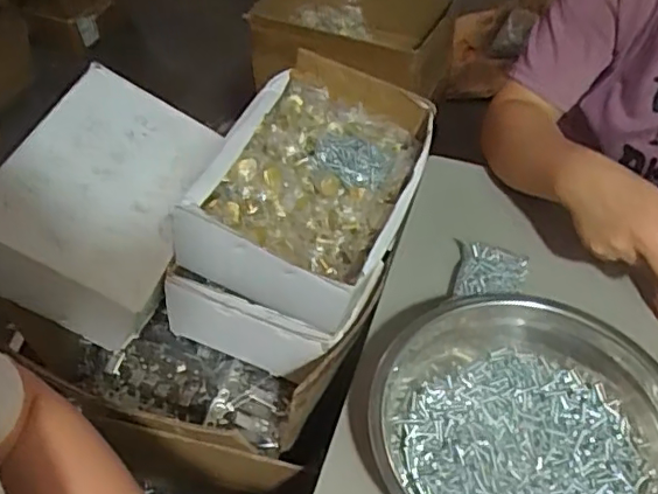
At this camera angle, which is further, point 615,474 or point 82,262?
point 82,262

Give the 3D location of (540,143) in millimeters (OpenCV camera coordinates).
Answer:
(212, -103, 672)

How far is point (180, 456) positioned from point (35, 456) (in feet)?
1.09

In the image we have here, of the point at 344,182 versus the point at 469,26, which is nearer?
the point at 344,182

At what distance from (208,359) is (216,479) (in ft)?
0.44

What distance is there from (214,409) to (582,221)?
0.42 m

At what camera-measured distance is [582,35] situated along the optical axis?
0.78 m

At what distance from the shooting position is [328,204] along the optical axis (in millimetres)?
746

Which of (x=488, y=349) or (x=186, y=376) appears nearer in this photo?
(x=488, y=349)

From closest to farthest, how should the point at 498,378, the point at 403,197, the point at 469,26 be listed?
the point at 498,378 → the point at 403,197 → the point at 469,26

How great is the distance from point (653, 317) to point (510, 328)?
0.633ft

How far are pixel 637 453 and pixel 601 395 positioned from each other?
5.6 centimetres

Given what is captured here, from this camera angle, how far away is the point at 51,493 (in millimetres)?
358

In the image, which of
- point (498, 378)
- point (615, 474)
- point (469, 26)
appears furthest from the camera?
point (469, 26)

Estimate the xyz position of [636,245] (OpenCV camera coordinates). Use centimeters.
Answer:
(27.7, 0.0, 60.1)

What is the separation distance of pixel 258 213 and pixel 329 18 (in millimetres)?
638

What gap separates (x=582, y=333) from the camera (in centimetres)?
57.6

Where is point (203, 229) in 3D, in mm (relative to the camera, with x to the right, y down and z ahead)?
(-118, -16, 616)

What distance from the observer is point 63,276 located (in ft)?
2.06

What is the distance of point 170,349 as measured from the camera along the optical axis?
0.75 m

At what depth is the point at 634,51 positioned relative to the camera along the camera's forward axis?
784 millimetres

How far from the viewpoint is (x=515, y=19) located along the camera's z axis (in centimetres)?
197.5

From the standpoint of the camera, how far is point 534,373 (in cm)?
59.4
